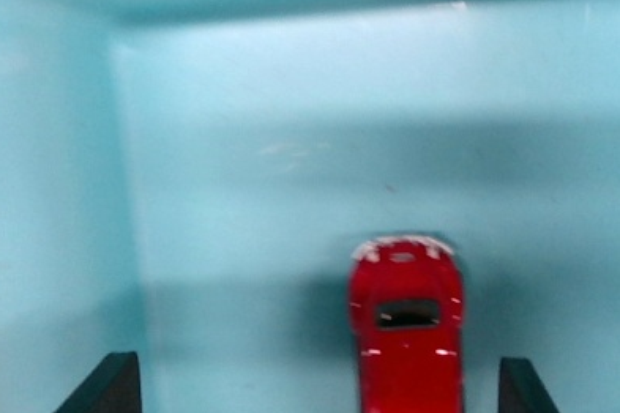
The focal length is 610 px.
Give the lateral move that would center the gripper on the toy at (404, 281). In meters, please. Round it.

Right: 0.03 meters.

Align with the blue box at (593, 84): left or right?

Right.

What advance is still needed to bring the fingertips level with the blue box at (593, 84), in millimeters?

87 millimeters.

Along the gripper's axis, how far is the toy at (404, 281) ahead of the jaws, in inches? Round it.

3 inches.

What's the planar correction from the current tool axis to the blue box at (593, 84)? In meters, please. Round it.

Right: 0.10 meters; up: 0.08 meters.

